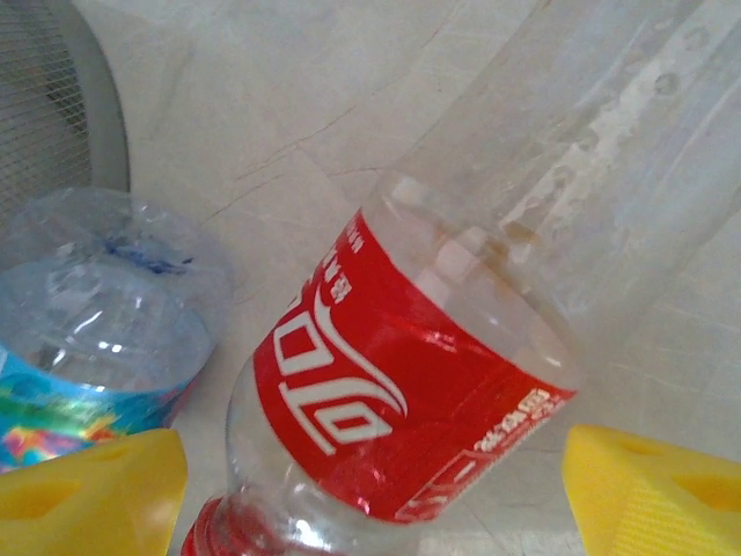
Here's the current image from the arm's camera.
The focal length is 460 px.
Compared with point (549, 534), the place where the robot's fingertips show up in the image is higher.
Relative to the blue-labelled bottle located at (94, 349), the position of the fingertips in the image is lower.
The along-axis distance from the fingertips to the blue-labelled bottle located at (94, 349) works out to 0.036 meters.
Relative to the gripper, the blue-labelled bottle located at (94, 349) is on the left.
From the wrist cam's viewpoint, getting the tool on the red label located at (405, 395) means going up.
